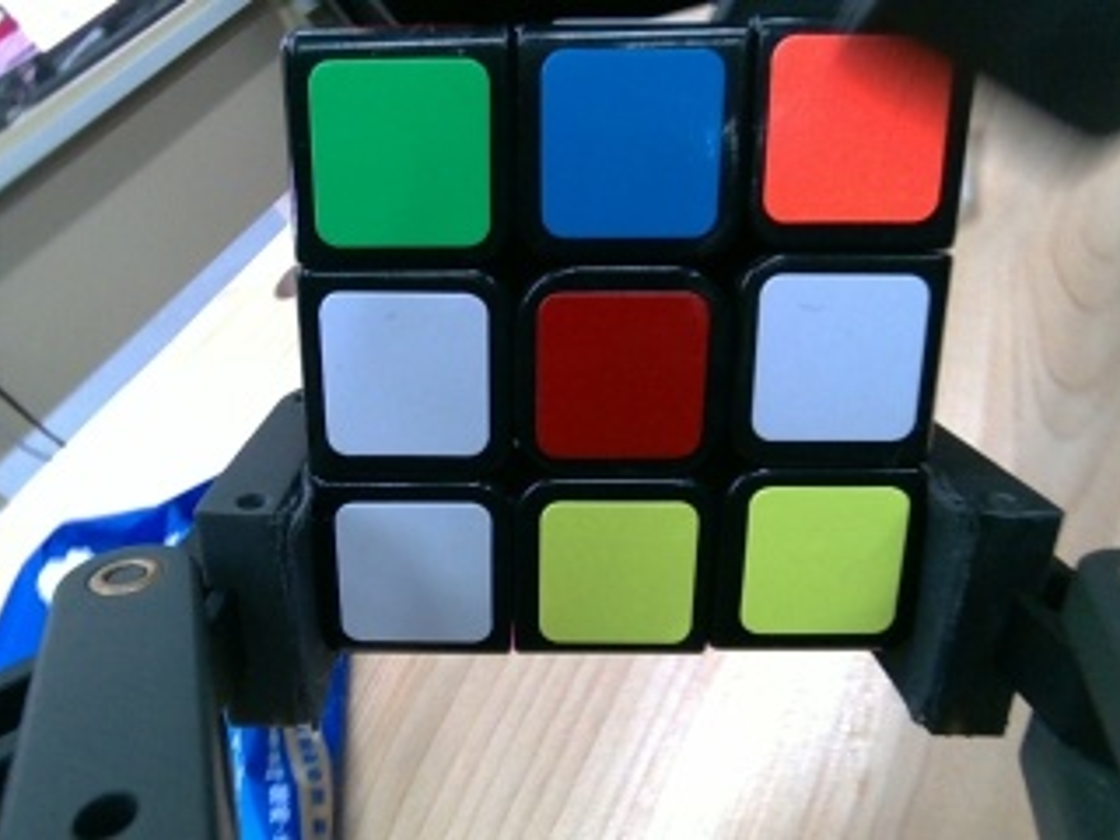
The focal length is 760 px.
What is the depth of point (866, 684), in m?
0.16
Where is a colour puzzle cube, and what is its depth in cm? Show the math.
Position in the image: (628, 211)
Edge pixels: (307, 339), (940, 327)
Size in the image = sqrt((940 - 307)^2 + (339 - 327)^2) = 633 px
Real size: about 6.3 cm
Distance = focal length * real size / size in the image = 760 * 6.3 / 633 = 7.6 cm
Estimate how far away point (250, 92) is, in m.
1.65
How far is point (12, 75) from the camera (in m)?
1.63
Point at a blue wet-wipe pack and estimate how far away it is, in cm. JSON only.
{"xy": [281, 761], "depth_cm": 19.2}
